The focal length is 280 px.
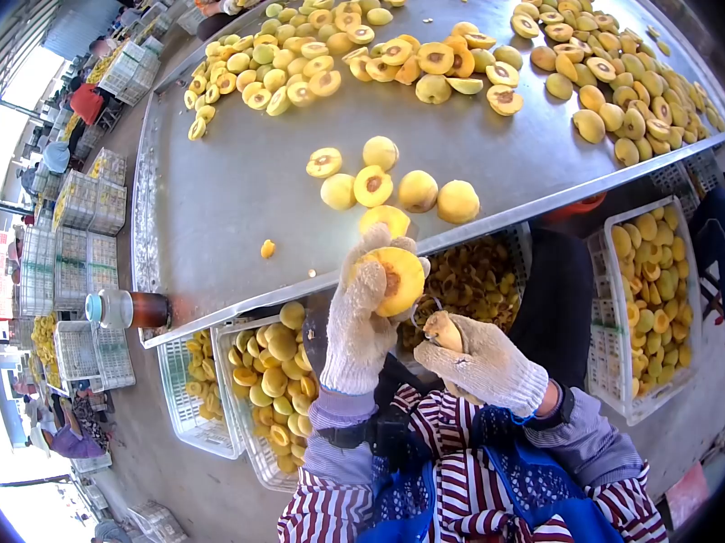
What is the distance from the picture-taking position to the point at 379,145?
17.34 inches

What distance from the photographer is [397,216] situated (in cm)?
41.3

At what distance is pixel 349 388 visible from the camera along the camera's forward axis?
26.7 cm

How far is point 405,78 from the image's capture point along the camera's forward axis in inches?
17.32

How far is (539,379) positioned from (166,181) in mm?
1007

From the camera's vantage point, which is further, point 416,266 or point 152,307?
point 152,307

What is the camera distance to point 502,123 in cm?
41.0

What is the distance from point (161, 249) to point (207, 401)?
24.87 inches

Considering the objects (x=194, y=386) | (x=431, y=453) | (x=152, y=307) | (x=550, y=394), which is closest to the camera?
(x=550, y=394)

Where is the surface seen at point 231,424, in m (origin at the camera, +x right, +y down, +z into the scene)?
(-0.392, 0.468, 0.689)

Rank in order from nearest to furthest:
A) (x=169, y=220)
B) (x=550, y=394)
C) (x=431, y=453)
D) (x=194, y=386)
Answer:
1. (x=550, y=394)
2. (x=431, y=453)
3. (x=169, y=220)
4. (x=194, y=386)

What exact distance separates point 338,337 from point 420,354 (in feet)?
0.247

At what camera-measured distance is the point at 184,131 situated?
0.691 meters

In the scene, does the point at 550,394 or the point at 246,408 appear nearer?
the point at 550,394

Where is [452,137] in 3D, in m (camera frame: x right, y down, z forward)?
(0.165, -0.241, 0.445)

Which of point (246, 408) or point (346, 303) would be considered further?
point (246, 408)

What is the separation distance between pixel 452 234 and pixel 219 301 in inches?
19.51

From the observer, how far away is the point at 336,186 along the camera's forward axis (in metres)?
0.467

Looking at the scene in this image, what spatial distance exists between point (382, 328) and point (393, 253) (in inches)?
3.21

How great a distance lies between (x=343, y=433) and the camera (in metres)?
0.268

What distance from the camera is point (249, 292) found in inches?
21.11

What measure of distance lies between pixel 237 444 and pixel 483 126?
3.403ft

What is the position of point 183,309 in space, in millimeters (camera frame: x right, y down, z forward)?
(-454, 98, 603)
